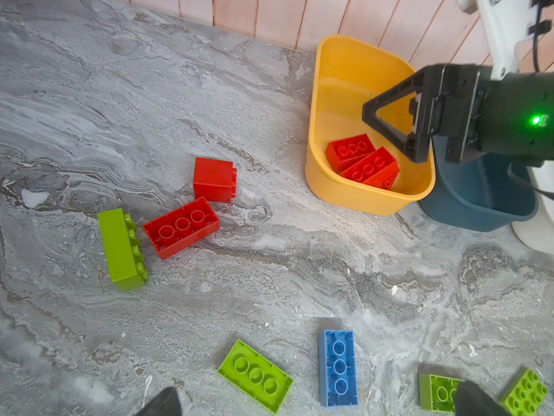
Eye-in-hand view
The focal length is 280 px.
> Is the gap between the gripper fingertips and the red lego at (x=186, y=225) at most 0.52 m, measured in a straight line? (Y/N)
Y
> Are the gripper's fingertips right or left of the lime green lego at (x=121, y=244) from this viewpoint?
right
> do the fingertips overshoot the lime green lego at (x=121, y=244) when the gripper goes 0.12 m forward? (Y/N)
N
